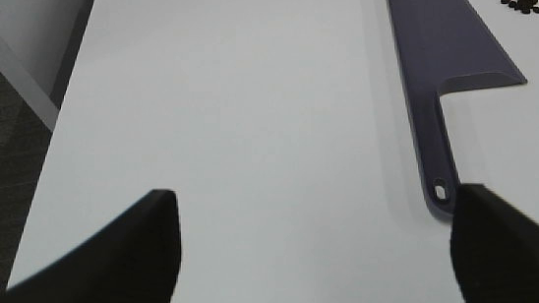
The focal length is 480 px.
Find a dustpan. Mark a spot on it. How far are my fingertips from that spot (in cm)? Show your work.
Where the fingertips would meet: at (312, 221), depth ≈ 12.1 cm
Dustpan: at (449, 55), depth ≈ 49.2 cm
Forward = object depth - fingertip depth = 49.2 - 12.1 = 37.1 cm
Right of the fingertips ≈ 13.8 cm
Down from the fingertips ≈ -7.0 cm
Distance = sqrt(forward^2 + right^2 + down^2) = sqrt(37.1^2 + 13.8^2 + (-7.0)^2) = 40.2 cm
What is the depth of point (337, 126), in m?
0.453
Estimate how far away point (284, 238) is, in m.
0.386
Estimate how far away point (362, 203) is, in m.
0.397
